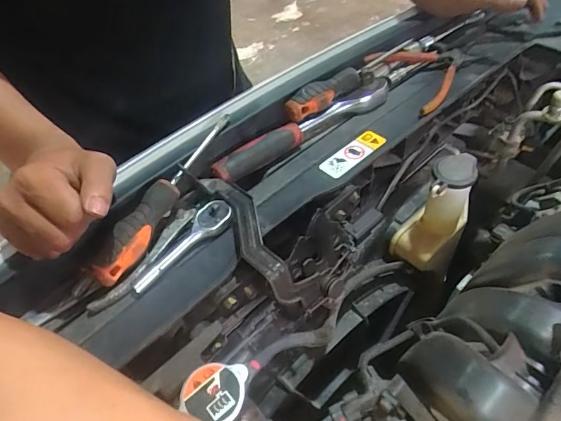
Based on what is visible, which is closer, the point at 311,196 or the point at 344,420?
the point at 344,420

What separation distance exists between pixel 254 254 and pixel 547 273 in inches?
10.86

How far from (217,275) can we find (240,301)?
42mm

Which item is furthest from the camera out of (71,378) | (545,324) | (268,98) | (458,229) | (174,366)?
(458,229)

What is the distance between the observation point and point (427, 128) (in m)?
0.479

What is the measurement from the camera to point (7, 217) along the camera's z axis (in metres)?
0.326

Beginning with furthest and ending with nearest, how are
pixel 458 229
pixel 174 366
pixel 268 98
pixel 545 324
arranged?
pixel 458 229, pixel 268 98, pixel 545 324, pixel 174 366

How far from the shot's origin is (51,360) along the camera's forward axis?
8.72 inches

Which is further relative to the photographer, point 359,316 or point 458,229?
point 458,229

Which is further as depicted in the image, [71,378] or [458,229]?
[458,229]

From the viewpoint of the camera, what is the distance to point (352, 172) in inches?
16.82

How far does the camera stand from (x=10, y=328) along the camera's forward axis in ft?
0.740

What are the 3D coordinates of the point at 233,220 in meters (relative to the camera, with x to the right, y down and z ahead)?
(-0.043, 0.009, 0.401)

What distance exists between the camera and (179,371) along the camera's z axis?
34.0 cm

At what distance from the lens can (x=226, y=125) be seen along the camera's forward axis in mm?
438

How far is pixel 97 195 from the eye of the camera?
12.43 inches

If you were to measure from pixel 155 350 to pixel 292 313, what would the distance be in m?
0.122

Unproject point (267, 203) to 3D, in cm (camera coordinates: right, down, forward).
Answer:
(-1.2, -0.6, 41.2)

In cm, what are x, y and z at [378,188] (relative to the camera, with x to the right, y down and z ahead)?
(11.4, -2.5, 51.1)

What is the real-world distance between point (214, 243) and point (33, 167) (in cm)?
15.4

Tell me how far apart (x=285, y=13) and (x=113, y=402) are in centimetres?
226.2

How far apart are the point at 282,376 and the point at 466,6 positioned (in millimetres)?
480

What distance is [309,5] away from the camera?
221.2 cm
